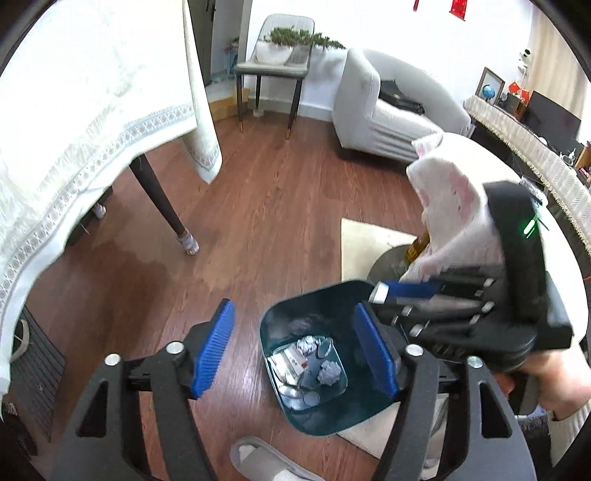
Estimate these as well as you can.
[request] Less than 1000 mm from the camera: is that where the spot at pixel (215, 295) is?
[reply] yes
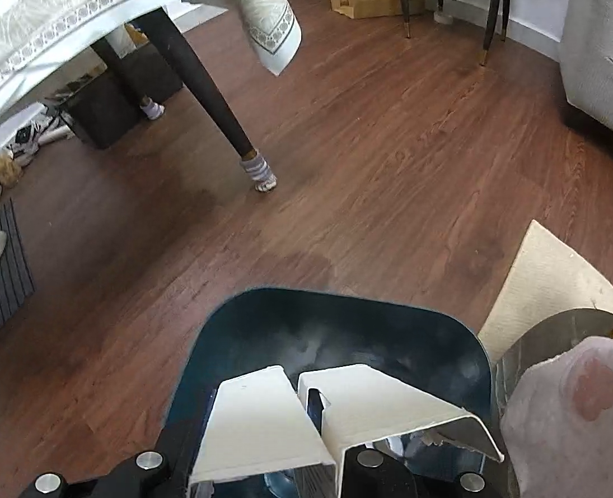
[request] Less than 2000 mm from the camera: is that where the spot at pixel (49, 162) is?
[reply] yes
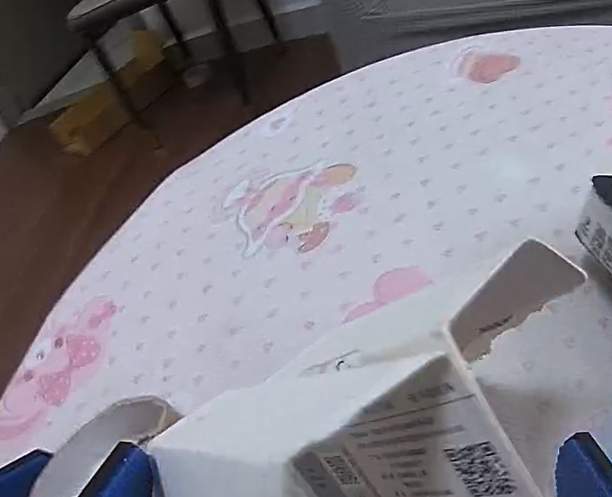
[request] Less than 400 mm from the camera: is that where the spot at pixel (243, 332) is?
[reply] yes
